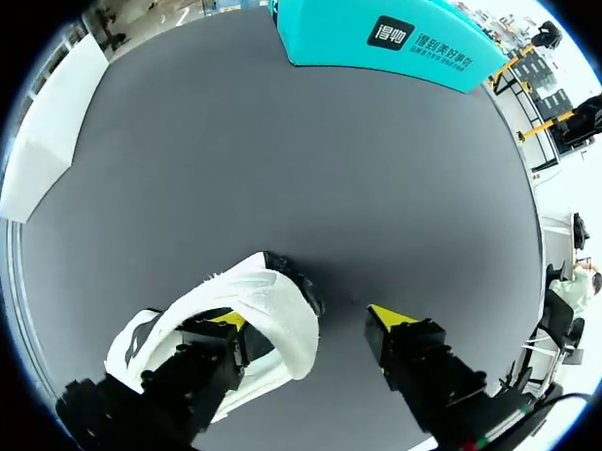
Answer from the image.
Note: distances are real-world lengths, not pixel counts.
the point at (347, 346) to the point at (360, 112) straight line = 27.3 cm
the point at (333, 329)-the point at (360, 112) closer to camera = The point at (333, 329)
the point at (265, 158) camera range = 19.8 cm
the point at (242, 74) or the point at (381, 379) farther away = The point at (242, 74)
estimated depth of the point at (302, 217) = 19.5 cm
